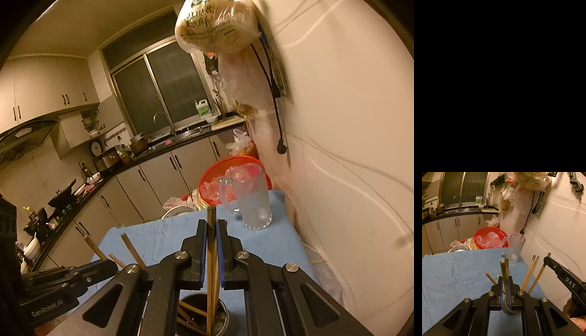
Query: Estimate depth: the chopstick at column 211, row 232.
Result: 11.8 centimeters.
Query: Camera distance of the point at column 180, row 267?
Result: 7.1 centimeters.
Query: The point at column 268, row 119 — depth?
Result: 61.6 centimeters.
